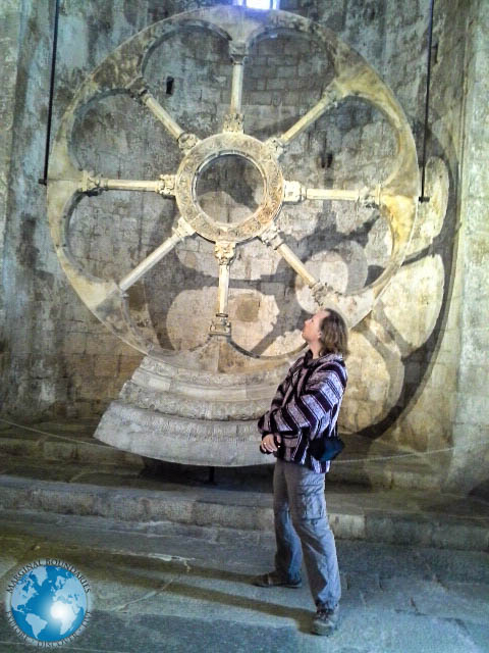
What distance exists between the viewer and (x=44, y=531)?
3.59m

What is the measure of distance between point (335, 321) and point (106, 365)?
4726 mm

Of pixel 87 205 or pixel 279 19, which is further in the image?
pixel 87 205

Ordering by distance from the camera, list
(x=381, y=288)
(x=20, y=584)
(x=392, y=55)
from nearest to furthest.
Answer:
(x=20, y=584) < (x=381, y=288) < (x=392, y=55)

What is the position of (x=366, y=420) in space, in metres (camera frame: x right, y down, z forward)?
(1.40, 1.08, 6.38)

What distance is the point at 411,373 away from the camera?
5.88 m

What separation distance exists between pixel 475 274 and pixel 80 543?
364cm

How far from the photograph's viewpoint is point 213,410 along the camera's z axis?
164 inches

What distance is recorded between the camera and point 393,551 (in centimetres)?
363

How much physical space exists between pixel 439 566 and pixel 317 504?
4.58 feet

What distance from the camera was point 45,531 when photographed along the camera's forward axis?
3.59 metres

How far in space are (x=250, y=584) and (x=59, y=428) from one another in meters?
3.32

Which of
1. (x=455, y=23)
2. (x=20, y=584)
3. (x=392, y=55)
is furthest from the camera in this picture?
(x=392, y=55)

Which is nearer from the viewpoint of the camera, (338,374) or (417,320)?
(338,374)

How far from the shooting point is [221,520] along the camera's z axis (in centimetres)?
384

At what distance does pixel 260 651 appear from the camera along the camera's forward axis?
2348mm

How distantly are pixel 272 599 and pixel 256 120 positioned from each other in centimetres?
606

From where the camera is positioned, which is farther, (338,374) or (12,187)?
(12,187)

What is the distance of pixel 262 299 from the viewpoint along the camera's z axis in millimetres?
7223

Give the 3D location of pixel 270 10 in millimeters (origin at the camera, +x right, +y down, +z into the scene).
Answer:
(220, -2675, 4719)

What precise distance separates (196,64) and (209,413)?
517 cm

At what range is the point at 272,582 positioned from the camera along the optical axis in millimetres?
2979

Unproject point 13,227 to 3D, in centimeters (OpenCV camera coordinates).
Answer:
(-244, -105, 588)
